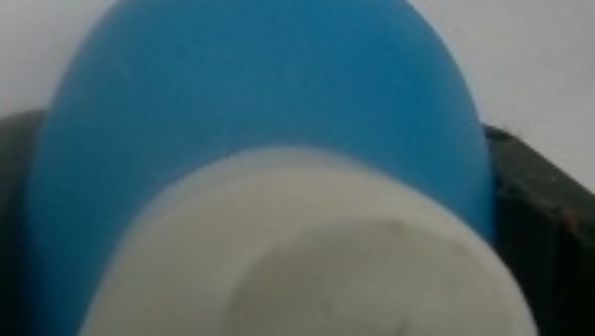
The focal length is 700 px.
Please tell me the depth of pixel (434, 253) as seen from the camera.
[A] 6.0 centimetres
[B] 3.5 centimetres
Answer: [A]
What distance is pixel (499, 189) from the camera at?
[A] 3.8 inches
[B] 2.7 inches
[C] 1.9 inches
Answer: [A]
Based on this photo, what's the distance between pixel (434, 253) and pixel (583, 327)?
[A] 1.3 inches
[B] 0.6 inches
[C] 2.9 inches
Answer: [A]
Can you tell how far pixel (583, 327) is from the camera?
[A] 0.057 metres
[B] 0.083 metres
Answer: [B]
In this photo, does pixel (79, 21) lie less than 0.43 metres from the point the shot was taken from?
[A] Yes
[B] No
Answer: [A]
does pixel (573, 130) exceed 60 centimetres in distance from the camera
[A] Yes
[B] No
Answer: [B]
